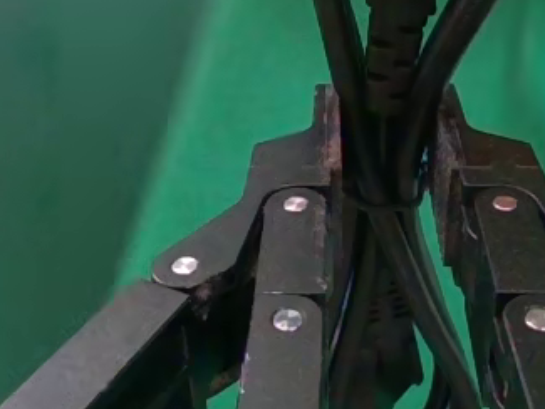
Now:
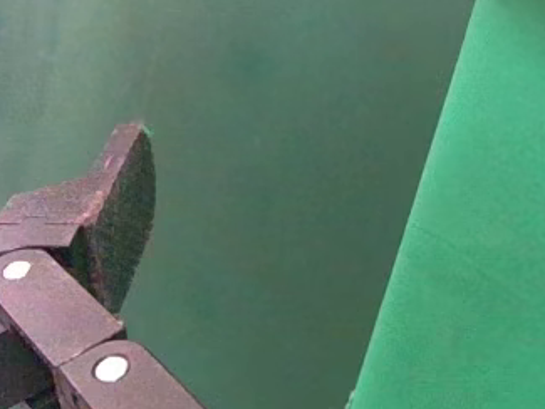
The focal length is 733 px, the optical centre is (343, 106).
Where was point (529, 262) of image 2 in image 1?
hidden
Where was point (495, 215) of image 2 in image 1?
[234, 170]
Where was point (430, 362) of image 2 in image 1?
hidden
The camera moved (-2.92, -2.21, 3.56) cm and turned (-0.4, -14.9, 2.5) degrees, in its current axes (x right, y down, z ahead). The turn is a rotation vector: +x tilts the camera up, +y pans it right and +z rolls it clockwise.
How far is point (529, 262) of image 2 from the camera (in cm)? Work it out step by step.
In image 1: hidden, so can't triangulate
Depth ≈ 35.4 cm
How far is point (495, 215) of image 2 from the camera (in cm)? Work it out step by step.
In image 1: (234, 170)
Lens distortion: small
Without the rotation = (234, 170) rotated by (0.4, 14.9, -2.5) degrees = (428, 165)
Parallax in x = 428 - 495 = -67 px
Pixels from centre = 428 - 343 = 85 px
Depth = (focal length · move right - pixels from centre · move ahead) / parallax = (733 · (-2.92) - 85 · 3.56) / (-67) = (-2140.36 - 302.6) / (-67) = -2442.96 / (-67) = 36.5 cm
